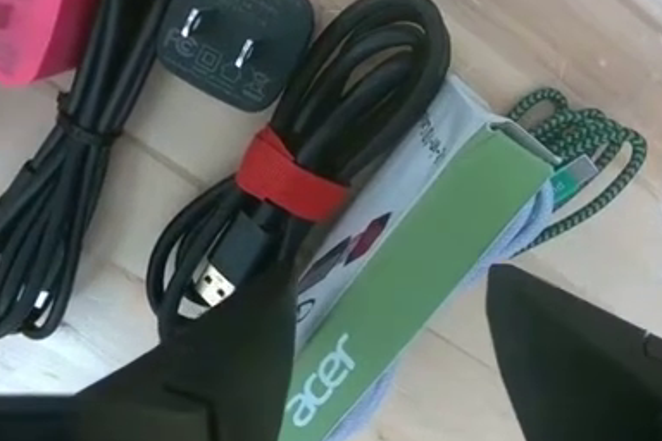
Q1. In your own frame, how far and which ways do you need to move to touch the small black block, in centimetres? Just the number. Count left and down and forward as positive.
A1. 3.1, -4.9, 4.3

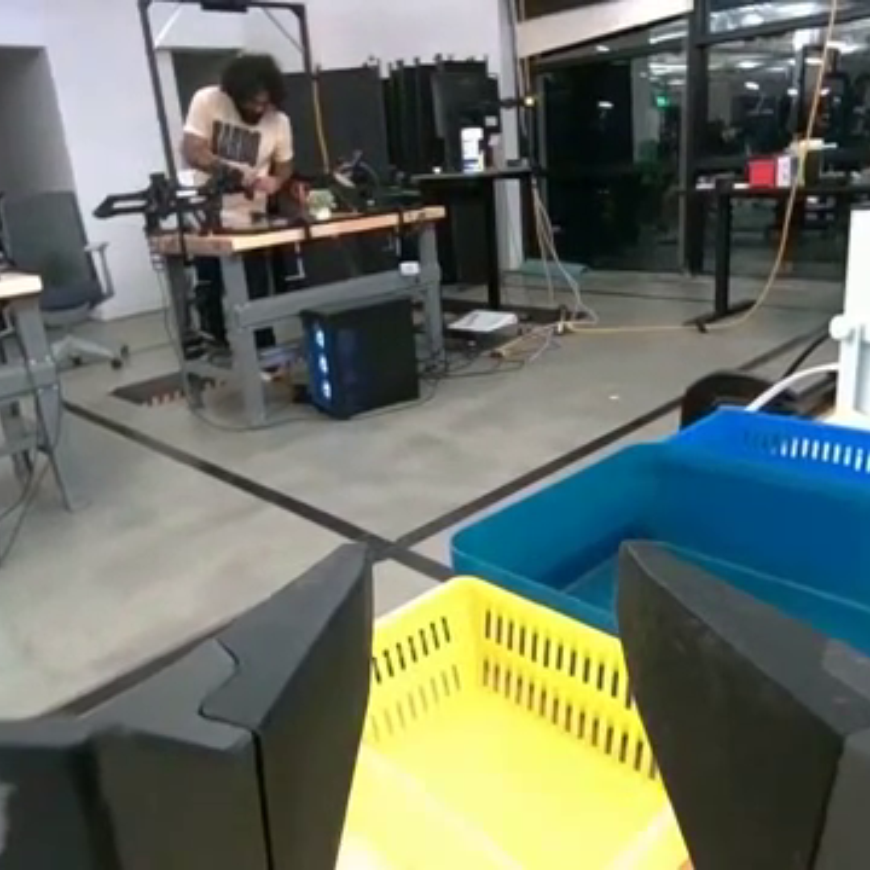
Q2. In your own frame, how far and which ways do you need to move to touch the yellow bin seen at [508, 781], in centimetres? Just the number. Positive means left and down and forward.
A2. -2.0, 17.7, 15.0

